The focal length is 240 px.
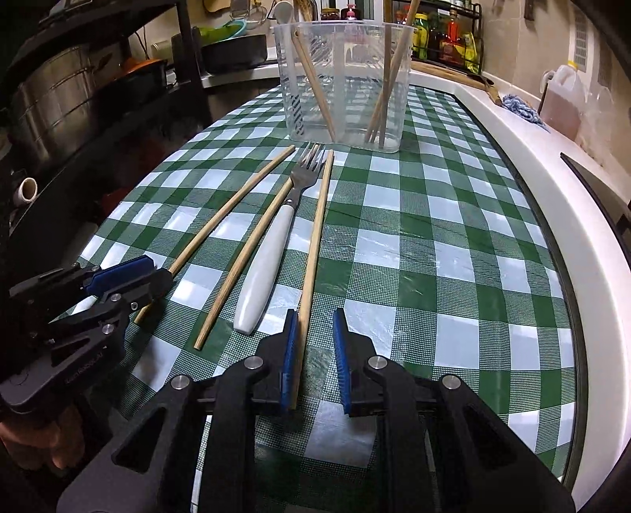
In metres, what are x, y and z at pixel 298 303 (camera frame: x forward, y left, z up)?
(0.140, 0.010, -0.026)

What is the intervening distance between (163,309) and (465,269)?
0.209 m

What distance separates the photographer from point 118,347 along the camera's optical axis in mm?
80

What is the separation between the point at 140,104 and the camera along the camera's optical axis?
478 millimetres

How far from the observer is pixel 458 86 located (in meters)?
0.420

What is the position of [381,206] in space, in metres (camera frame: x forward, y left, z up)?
(0.189, -0.054, 0.042)

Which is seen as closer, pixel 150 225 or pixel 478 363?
pixel 478 363

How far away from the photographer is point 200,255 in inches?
6.57

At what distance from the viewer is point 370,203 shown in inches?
7.57

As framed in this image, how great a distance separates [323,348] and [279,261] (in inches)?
2.43

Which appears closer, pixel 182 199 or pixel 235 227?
pixel 235 227

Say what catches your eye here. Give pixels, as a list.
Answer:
- blue rag (525, 107)
- dark pot rack (191, 62)

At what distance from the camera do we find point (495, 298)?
0.427 feet

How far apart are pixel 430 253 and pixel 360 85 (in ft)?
0.606

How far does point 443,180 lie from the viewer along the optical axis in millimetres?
214

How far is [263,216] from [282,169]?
0.078 metres

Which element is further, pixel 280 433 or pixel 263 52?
pixel 263 52

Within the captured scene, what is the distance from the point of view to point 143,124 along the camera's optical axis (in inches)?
19.69
